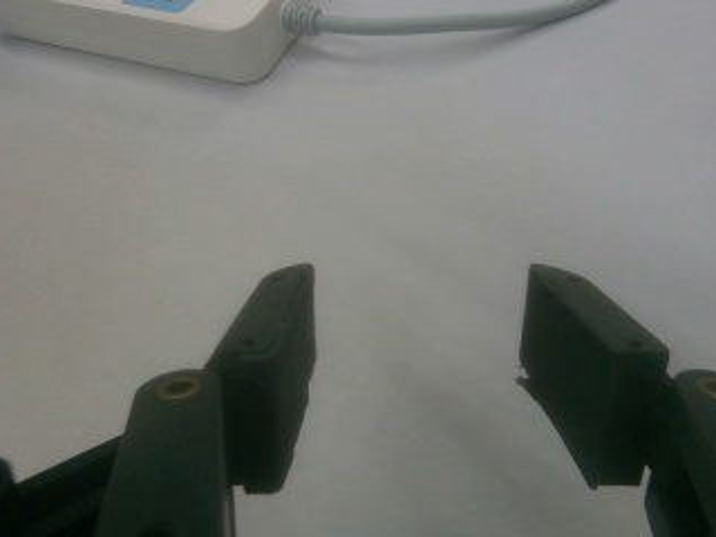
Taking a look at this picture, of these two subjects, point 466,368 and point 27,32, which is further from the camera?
point 27,32

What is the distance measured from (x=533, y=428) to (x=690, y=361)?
0.054 m

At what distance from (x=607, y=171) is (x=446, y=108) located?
72mm

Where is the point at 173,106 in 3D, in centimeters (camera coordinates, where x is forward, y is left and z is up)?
(23.0, 8.6, 7.6)

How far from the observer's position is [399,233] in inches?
7.03

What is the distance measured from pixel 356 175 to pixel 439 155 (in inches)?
1.37

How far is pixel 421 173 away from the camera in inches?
7.59

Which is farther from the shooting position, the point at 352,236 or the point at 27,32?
the point at 27,32

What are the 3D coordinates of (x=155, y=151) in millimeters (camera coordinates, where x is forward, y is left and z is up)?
(215, 88, 51)

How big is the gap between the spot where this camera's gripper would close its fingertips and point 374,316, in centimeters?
5.1

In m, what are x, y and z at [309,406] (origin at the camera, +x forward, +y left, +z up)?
(0.148, 0.014, -0.042)

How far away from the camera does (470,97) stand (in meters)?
0.213

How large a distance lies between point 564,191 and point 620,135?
0.040 m

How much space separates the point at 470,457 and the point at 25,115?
9.81 inches

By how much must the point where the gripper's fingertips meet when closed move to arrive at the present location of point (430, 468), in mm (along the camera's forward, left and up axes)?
(23, -7, -50)

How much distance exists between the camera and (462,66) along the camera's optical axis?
0.225 m

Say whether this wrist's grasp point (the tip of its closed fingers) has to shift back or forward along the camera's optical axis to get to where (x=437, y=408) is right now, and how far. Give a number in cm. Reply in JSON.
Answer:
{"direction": "forward", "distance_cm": 3.2}

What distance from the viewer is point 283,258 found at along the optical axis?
0.178 m

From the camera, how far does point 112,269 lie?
0.183 metres

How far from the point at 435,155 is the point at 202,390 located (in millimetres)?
154

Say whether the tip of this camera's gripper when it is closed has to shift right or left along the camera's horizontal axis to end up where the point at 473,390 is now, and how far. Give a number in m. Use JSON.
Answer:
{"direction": "right", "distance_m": 0.022}

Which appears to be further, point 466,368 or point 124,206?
point 124,206

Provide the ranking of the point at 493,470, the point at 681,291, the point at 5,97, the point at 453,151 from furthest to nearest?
the point at 5,97 > the point at 453,151 > the point at 681,291 > the point at 493,470

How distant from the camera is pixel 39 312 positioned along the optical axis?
0.576 ft

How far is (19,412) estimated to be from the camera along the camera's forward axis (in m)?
0.157

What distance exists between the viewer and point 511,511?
0.419 ft

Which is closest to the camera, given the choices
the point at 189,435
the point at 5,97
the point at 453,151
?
the point at 189,435
